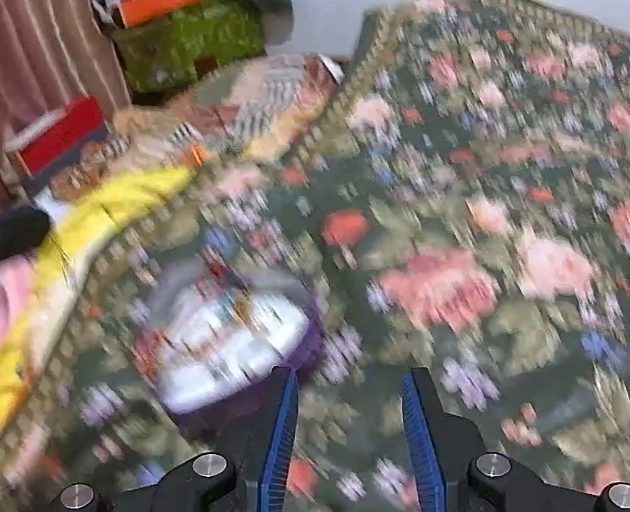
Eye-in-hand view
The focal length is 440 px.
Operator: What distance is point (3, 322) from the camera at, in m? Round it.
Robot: 0.54 m
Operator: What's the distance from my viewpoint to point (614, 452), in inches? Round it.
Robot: 6 in
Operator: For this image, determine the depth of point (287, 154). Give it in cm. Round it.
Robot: 53 cm
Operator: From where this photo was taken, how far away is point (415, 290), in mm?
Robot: 234 mm
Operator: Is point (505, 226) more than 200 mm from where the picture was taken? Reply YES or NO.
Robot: YES
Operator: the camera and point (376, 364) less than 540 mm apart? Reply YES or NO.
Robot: YES
